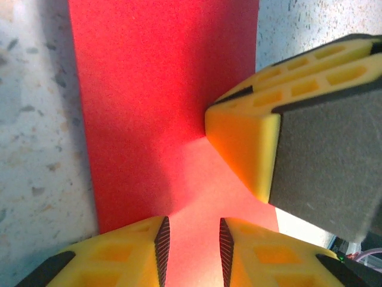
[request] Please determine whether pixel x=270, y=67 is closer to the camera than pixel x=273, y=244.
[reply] no
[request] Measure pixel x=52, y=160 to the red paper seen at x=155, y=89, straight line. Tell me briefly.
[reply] About 3.8 centimeters apart.
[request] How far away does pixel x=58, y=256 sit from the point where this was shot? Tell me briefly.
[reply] 6.1 centimeters or so.
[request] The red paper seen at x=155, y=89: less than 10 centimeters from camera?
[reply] yes
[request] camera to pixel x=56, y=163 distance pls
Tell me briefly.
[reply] Around 6.4 centimeters.
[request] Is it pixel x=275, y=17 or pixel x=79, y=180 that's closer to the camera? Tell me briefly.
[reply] It looks like pixel x=79, y=180 is nearer.
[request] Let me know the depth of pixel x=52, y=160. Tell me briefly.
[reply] Close to 6.3 centimeters.
